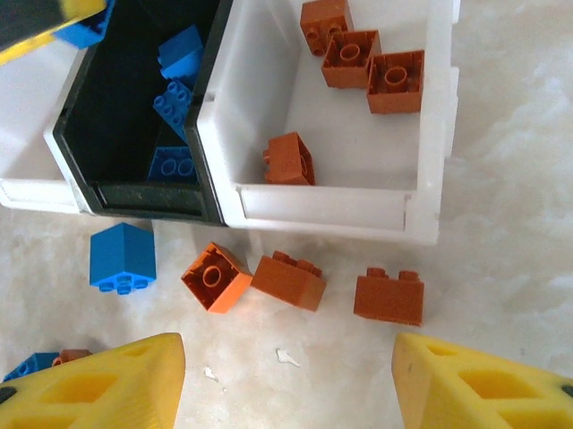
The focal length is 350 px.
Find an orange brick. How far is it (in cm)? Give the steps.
Location: (385, 298)
Opposite edges: (355, 292), (423, 299)
Apparent size = sqrt((423 - 355)**2 + (299 - 292)**2) = 68 px
Physical size ~ 3.1 cm
Depth = focal length * physical size / apparent size = 350 * 3.1 / 68 = 16.0 cm
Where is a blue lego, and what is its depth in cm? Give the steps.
Location: (122, 250)
Opposite edges: (123, 222), (123, 294)
Apparent size = 294 - 222 = 72 px
Physical size ~ 5.3 cm
Depth = focal length * physical size / apparent size = 350 * 5.3 / 72 = 25.8 cm
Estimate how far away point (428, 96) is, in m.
0.143
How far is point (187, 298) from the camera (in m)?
0.246
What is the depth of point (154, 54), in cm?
29.6
